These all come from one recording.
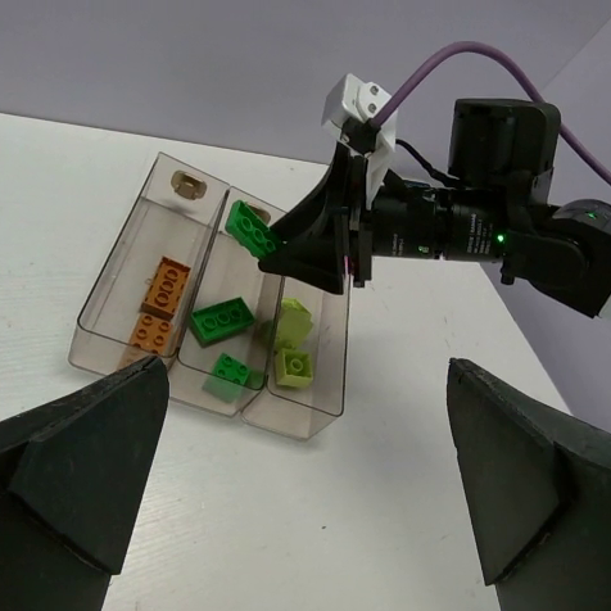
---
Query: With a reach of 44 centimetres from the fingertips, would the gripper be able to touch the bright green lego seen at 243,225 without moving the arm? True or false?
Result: true
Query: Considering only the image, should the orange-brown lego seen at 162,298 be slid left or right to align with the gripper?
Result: right
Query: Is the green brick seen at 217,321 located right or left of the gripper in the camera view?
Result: left
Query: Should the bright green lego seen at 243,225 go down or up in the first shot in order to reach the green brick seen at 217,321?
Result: down
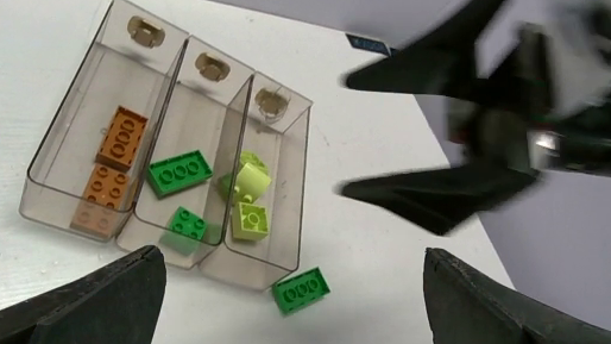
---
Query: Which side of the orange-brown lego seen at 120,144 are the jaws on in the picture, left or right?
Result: right
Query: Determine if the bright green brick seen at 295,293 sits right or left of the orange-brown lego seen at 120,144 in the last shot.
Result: right
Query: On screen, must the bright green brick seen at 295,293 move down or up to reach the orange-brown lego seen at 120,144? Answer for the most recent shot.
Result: up
